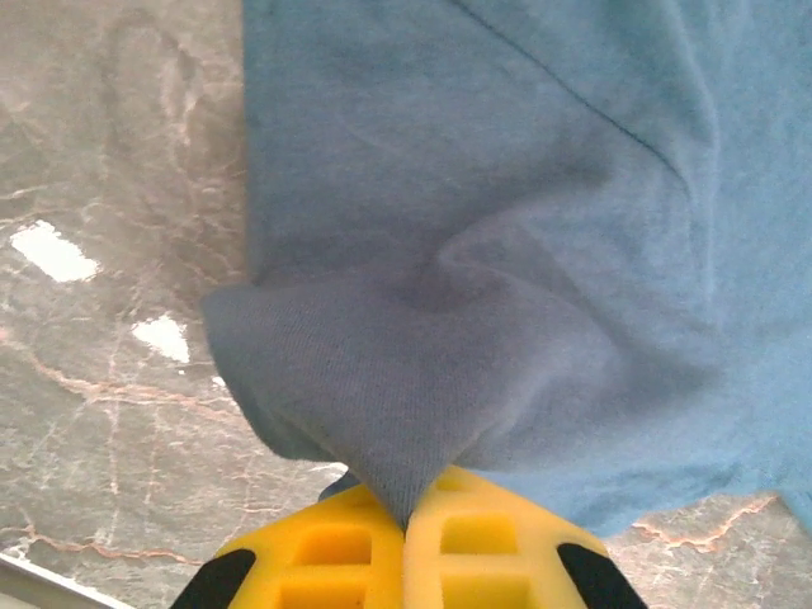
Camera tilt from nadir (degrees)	22
